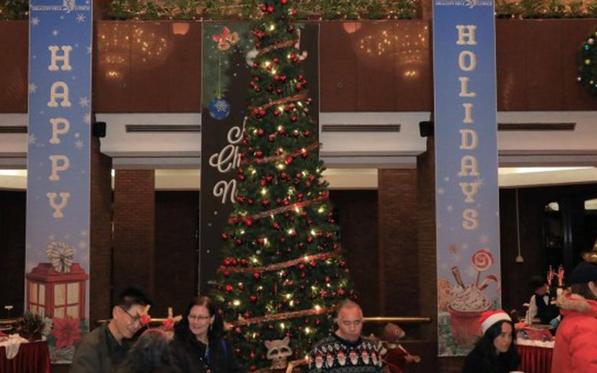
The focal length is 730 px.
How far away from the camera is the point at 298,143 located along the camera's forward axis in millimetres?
6250

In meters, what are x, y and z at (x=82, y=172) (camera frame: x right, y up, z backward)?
(-2.76, 0.18, -9.28)

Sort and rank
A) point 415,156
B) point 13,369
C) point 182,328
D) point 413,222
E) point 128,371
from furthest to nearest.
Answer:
point 413,222, point 415,156, point 13,369, point 182,328, point 128,371

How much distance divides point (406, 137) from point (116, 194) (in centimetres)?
625

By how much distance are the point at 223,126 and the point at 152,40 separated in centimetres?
150

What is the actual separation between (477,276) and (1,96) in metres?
6.53

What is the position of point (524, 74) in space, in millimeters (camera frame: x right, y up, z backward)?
(2979, 1472, -9605)

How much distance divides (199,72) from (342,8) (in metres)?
2.12

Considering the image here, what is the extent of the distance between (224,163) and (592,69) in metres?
4.89

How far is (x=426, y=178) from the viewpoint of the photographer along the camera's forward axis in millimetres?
10021

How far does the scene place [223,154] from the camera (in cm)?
946

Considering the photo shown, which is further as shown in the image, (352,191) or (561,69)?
(352,191)

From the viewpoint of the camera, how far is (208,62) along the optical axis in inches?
374

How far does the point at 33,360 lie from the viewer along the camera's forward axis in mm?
8145

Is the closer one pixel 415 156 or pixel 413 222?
pixel 415 156

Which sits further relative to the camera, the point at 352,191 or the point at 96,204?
the point at 352,191

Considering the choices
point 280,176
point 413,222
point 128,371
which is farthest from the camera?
point 413,222

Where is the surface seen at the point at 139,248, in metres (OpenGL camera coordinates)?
(-3.04, -1.18, -13.93)

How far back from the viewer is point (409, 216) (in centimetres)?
1377

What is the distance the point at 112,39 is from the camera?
9551 mm

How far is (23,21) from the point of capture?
31.3 ft

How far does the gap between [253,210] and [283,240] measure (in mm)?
367

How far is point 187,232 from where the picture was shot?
615 inches
